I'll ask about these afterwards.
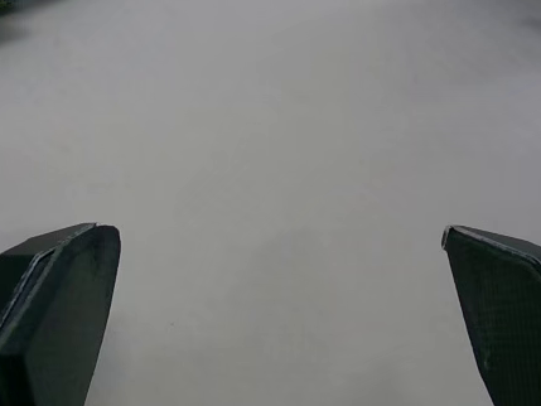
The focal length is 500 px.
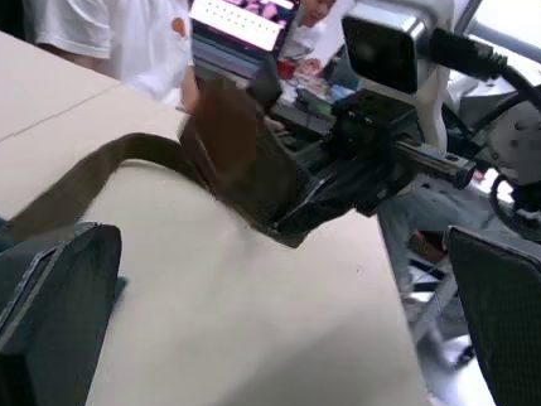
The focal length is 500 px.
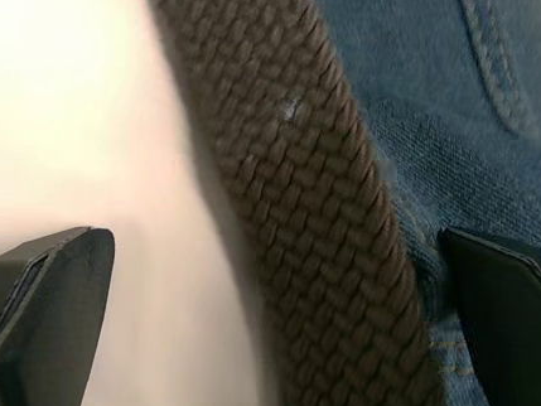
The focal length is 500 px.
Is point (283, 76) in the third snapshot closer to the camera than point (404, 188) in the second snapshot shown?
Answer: yes
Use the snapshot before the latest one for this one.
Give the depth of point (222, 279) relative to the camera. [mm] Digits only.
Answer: 400
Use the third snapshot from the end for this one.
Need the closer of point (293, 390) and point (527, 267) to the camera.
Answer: point (527, 267)
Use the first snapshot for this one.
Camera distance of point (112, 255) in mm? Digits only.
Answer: 98
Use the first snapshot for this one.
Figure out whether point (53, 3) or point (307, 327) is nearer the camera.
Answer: point (307, 327)
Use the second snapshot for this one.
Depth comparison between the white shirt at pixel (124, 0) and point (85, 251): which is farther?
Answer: white shirt at pixel (124, 0)
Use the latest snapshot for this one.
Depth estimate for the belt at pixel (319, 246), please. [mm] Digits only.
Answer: 91
